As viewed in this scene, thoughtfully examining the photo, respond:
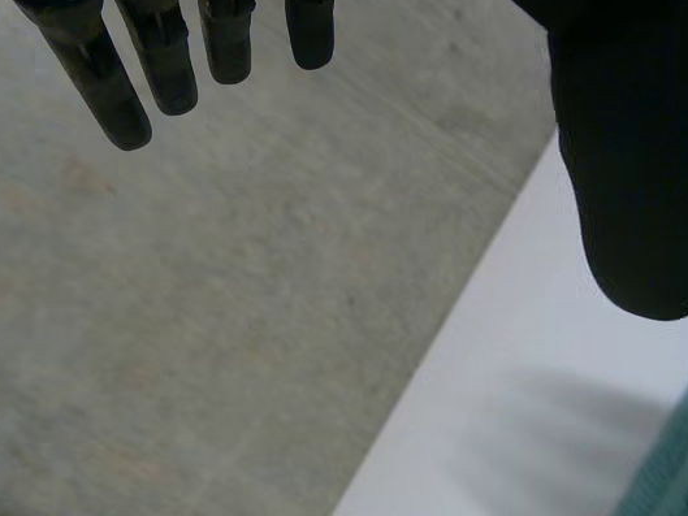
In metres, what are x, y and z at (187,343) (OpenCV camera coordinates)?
(-0.160, 0.088, 0.519)

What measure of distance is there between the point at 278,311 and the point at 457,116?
0.29m

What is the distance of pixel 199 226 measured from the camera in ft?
1.73

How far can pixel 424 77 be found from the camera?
1.890 ft

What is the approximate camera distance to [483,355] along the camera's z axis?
1.477 feet

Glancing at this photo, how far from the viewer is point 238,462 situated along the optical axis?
1.710ft

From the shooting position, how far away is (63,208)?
19.85 inches

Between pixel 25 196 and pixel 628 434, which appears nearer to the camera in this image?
pixel 628 434

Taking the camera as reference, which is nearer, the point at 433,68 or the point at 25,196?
the point at 25,196

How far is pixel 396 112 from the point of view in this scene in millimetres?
568

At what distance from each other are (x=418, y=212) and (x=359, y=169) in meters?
0.08

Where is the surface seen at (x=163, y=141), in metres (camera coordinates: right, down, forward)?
(-0.188, -0.122, 0.524)

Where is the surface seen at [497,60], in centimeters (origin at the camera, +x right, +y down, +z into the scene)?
(17.6, -22.8, 59.2)

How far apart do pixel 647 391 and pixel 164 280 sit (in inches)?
16.74

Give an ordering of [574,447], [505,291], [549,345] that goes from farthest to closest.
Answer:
1. [505,291]
2. [549,345]
3. [574,447]

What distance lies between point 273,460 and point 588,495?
1.109 feet

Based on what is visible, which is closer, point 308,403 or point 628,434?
point 628,434

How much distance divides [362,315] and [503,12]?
1.274ft

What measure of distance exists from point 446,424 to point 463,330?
0.11m

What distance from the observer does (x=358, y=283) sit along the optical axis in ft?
1.81

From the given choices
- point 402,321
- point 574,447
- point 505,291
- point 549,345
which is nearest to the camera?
point 574,447

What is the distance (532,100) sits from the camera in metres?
0.60

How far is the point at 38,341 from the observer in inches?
19.46
